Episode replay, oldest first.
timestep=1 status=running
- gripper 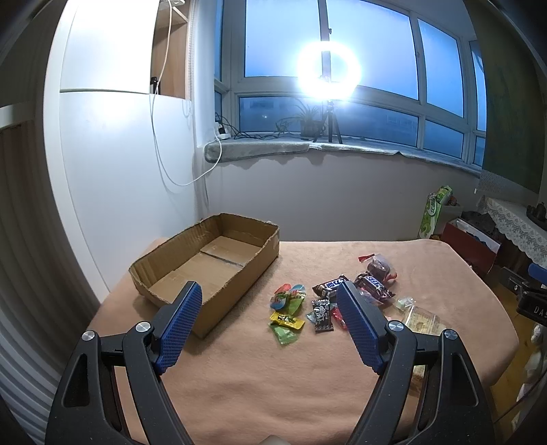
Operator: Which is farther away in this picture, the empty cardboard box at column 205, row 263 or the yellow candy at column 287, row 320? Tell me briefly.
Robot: The empty cardboard box is the more distant one.
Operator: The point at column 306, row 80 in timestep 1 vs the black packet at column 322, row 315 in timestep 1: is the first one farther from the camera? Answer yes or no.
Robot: yes
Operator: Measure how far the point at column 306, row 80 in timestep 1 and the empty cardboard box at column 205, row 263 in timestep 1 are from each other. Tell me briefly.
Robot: It's about 798 mm.
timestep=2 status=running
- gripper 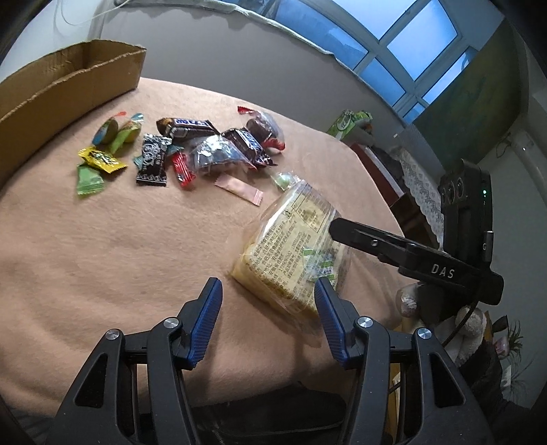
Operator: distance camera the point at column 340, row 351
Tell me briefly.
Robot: Roughly 70 mm from the viewpoint.
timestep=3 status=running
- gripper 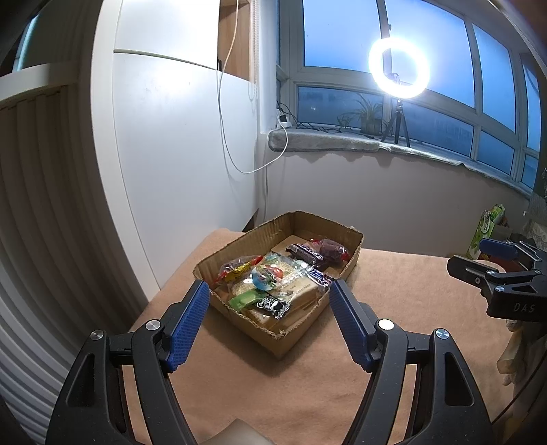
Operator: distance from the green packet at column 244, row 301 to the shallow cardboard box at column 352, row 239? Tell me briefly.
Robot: About 231 mm apart.
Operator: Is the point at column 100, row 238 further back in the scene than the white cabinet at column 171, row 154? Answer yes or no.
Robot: no
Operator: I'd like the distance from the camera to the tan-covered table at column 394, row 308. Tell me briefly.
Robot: That's 283 mm.
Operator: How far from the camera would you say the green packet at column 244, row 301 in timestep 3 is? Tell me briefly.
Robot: 256 mm, roughly.
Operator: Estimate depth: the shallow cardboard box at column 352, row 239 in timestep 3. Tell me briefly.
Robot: Around 373 mm.
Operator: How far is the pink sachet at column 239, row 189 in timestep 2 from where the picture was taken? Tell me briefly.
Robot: About 205 mm from the camera.
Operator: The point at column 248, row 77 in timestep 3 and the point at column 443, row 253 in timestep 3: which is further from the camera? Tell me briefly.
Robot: The point at column 443, row 253 in timestep 3 sits farther back.
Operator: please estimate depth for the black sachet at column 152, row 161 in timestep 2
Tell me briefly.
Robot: Somewhere near 154 mm.
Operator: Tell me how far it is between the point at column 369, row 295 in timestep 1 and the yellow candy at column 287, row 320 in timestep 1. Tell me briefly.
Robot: roughly 143 mm
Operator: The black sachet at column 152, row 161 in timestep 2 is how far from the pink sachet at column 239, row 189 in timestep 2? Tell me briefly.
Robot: Straight line: 89 mm.
